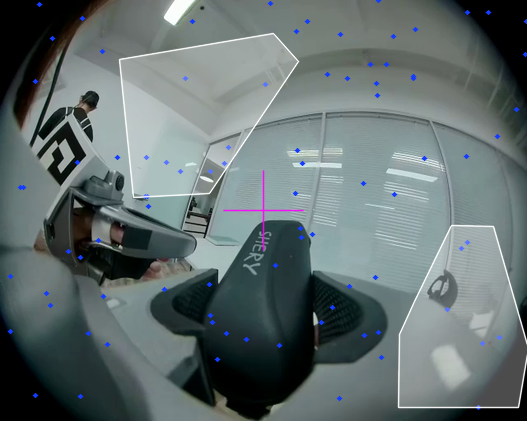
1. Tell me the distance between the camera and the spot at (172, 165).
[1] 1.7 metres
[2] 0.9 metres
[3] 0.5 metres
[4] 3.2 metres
[1]
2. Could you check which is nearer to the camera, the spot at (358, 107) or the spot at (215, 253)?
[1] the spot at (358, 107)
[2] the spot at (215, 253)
[2]
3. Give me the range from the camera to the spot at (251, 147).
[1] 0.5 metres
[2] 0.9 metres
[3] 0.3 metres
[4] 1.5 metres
[4]
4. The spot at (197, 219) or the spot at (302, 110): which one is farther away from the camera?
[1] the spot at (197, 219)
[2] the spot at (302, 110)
[1]
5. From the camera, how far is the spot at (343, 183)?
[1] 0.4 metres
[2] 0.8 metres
[2]
